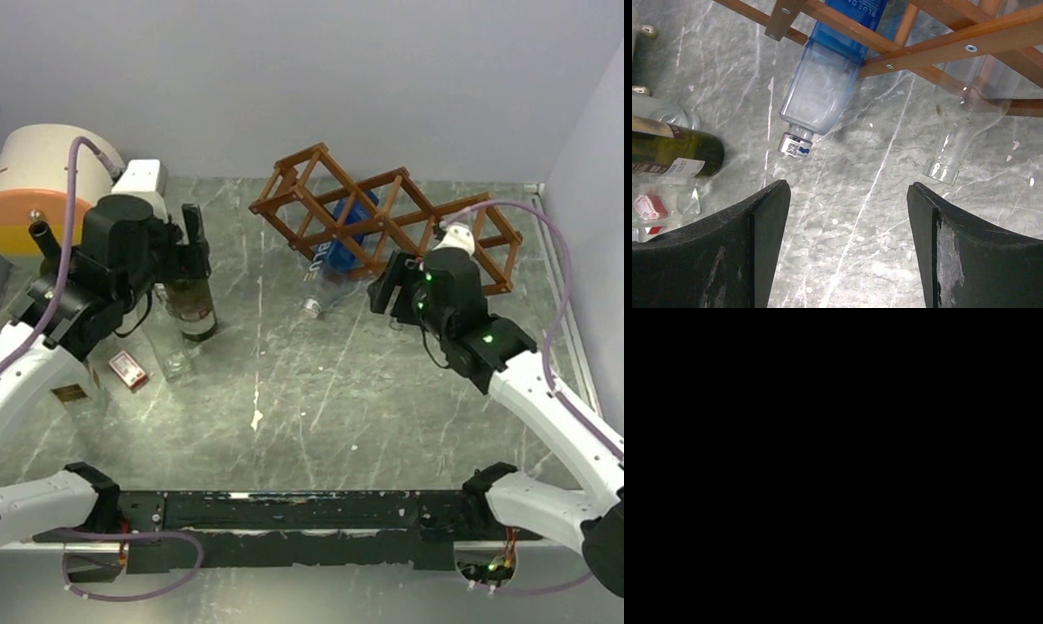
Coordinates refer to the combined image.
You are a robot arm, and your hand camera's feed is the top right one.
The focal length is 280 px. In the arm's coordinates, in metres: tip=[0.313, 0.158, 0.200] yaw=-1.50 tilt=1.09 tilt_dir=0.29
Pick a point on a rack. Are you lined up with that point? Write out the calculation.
Rack: pixel (882, 45)
Going straight down, the gripper lands at: (915, 195)
Gap right in the picture ≈ -0.006 m
Gap up in the picture ≈ 0.131 m
Picture right, in the arm's axes = (cos(yaw), sin(yaw)) = (cos(-1.50), sin(-1.50)) = (0.071, -0.997)
Picture up, in the arm's axes = (-sin(yaw), cos(yaw)) = (0.997, 0.071)
Move = gap right * picture right + gap up * picture up = -0.006 * (0.071, -0.997) + 0.131 * (0.997, 0.071) = (0.130, 0.015) m
Goal = tip + move = (0.313, 0.158) + (0.130, 0.015) = (0.443, 0.173) m
Distance to move = sqrt(0.130^2 + 0.015^2) = 0.131 m
Lined up (within 0.02 m)? 0.131 >= 0.02, so no
